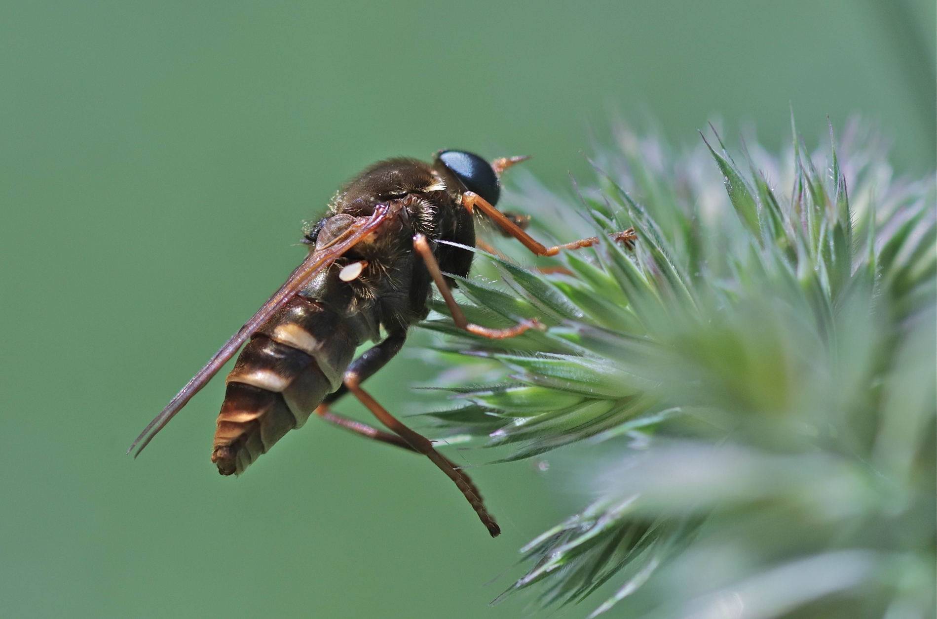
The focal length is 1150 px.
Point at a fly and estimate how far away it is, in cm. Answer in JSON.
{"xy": [356, 308], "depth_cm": 2.8}
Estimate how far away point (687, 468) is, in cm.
2.2
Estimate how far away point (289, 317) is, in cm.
2.7
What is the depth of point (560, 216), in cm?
3.1
